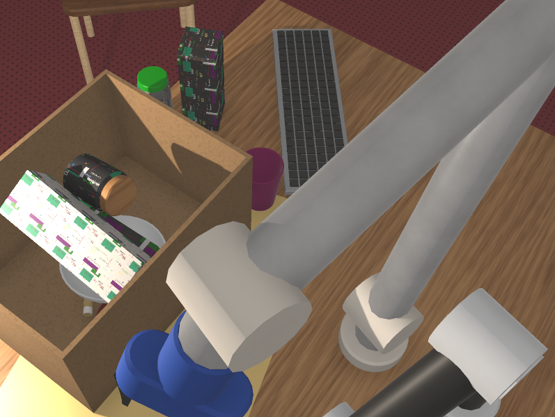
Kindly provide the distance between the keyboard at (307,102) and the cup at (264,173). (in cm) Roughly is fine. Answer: 22
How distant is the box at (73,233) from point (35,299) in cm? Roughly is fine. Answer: 22
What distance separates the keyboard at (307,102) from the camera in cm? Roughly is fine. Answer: 138
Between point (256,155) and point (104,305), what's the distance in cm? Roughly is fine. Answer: 36
